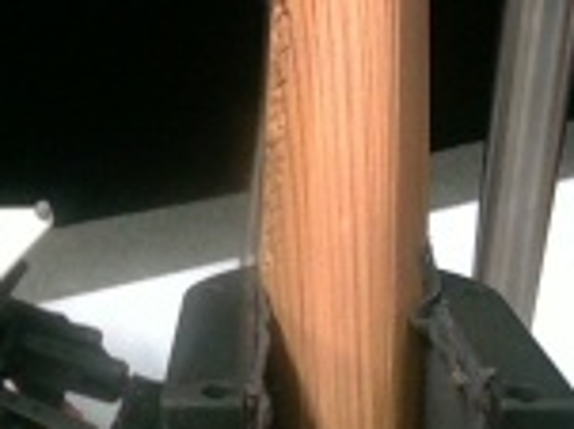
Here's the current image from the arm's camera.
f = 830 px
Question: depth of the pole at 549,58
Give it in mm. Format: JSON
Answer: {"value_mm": 189}

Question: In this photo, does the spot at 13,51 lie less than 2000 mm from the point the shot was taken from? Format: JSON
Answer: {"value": true}

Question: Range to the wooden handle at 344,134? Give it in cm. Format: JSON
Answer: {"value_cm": 9.9}

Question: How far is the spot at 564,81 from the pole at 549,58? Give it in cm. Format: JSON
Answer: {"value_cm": 0.8}

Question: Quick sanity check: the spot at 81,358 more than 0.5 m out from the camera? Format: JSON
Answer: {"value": false}

